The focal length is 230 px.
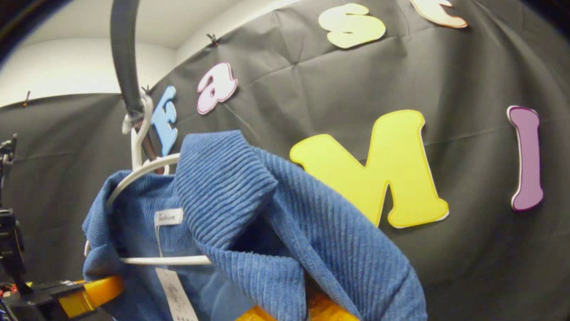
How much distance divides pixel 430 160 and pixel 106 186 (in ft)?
1.935

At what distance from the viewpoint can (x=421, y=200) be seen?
43.2 centimetres

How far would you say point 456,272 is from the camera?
1.171 ft

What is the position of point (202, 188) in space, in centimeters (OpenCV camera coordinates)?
(-5.0, 1.7, 12.6)

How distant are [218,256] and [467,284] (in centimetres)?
61.1

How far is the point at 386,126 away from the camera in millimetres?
496

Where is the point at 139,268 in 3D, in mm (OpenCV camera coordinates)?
(-176, 133, 193)

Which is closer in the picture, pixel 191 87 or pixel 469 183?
pixel 469 183

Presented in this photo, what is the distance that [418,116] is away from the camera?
0.462m

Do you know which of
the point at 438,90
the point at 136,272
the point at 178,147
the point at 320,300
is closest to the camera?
the point at 320,300

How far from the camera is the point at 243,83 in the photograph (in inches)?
30.38

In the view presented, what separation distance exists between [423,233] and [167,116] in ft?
3.696

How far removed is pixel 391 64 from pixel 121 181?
2.204 feet

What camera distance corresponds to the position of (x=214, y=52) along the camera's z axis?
89.4 cm

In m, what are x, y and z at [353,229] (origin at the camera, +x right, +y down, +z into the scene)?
(0.037, 0.041, 0.110)

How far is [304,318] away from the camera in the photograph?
85 mm

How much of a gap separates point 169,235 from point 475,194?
0.584 meters

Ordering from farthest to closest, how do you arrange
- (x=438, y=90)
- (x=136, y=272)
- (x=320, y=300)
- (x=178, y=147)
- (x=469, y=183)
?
(x=178, y=147)
(x=438, y=90)
(x=469, y=183)
(x=136, y=272)
(x=320, y=300)

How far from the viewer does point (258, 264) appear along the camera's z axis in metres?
0.104

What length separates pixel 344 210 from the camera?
0.380ft

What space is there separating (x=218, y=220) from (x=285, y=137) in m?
0.542

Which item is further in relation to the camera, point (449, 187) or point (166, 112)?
point (166, 112)

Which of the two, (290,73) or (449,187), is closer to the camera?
(449,187)
